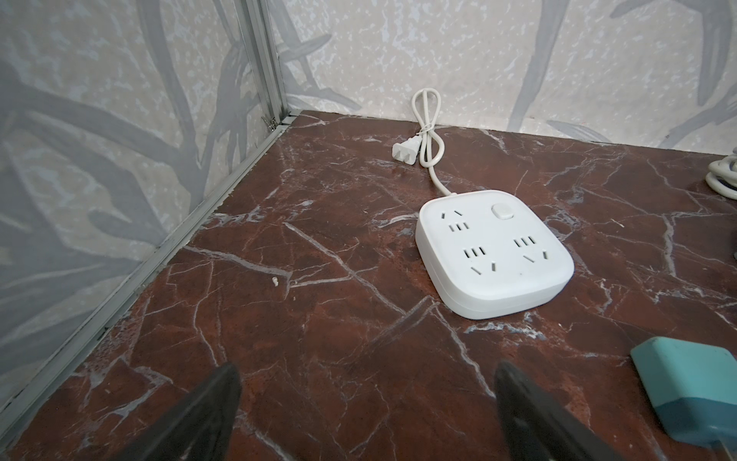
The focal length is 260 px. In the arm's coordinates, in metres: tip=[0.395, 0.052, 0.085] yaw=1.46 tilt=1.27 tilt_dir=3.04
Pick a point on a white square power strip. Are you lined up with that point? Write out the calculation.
White square power strip: pixel (497, 261)
Spot straight below the gripper: (367, 427)
Error right in the image ≈ 0.095 m
Error up in the image ≈ 0.084 m
Image right, in the arm's axes = (cos(yaw), sin(yaw)) = (cos(1.46), sin(1.46)) = (0.111, 0.994)
Image up, in the arm's axes = (-sin(yaw), cos(yaw)) = (-0.994, 0.111)
Move = error right × image right + error up × image up = 0.095 × (0.111, 0.994) + 0.084 × (-0.994, 0.111) = (-0.073, 0.104) m
Goal = tip + move = (0.395, 0.052) + (-0.073, 0.104) = (0.322, 0.156) m
Distance to move = √((-0.073)² + 0.104²) = 0.127 m
Lined up (within 0.02 m)? 0.127 ≥ 0.02, so no
